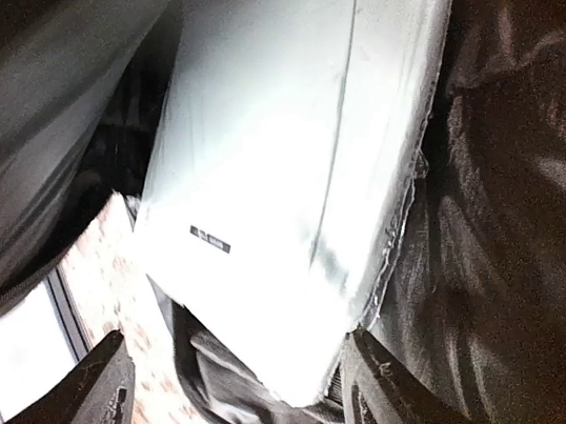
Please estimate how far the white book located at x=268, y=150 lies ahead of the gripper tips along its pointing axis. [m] 0.066
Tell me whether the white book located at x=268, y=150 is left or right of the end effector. right
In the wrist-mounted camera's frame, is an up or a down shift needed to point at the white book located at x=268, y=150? up
